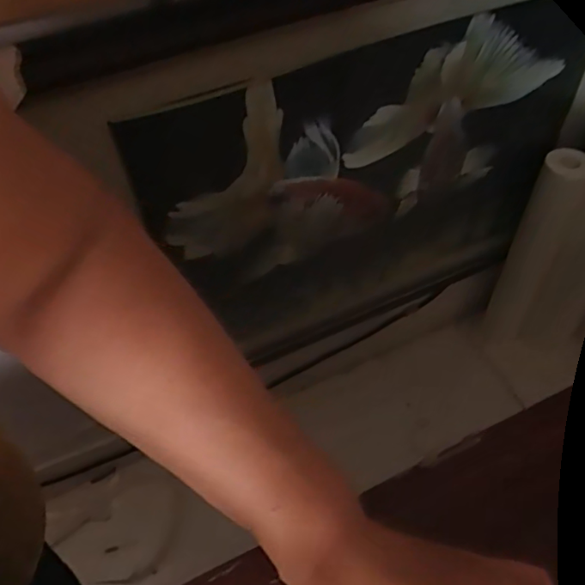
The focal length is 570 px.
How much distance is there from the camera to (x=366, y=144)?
81.2cm

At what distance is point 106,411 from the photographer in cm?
28.1

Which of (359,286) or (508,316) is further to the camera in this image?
(508,316)

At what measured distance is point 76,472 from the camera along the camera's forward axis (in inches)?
45.22

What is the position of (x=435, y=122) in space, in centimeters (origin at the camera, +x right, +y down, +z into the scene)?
(20.5, -24.5, 82.4)

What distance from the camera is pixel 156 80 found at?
596mm

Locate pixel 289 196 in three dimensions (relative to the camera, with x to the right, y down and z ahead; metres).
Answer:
(-0.005, -0.137, 0.820)

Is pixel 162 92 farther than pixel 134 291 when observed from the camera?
Yes

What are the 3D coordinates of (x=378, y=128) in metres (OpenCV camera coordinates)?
(0.120, -0.228, 0.799)

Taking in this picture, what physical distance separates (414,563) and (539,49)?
2.580 ft

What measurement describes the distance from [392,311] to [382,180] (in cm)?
36.9

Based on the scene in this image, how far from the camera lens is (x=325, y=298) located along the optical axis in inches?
39.75

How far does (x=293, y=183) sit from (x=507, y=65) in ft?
1.12

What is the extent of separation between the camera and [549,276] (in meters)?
1.19

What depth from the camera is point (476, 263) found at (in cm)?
116.0

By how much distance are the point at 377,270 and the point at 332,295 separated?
9.1 centimetres

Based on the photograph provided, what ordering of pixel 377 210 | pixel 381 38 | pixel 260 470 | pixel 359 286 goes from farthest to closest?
pixel 359 286 > pixel 377 210 > pixel 381 38 > pixel 260 470

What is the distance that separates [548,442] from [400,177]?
23.86 inches

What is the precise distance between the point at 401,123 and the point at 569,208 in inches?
17.84

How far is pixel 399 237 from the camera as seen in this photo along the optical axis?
987 millimetres

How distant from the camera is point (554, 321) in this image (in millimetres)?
1260

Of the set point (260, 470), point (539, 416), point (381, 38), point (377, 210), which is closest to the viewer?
point (260, 470)
